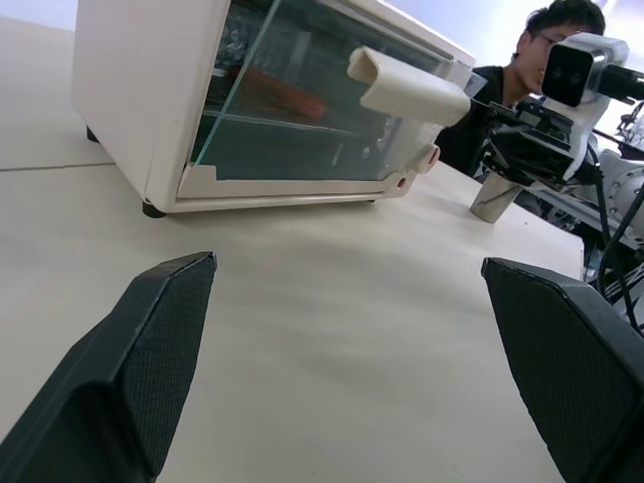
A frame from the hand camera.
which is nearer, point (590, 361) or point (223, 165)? point (590, 361)
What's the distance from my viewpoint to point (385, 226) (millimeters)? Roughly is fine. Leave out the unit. 432
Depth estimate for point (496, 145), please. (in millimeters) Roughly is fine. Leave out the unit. 338
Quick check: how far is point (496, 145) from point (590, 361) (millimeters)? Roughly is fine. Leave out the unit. 312
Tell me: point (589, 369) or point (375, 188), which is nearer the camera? point (589, 369)
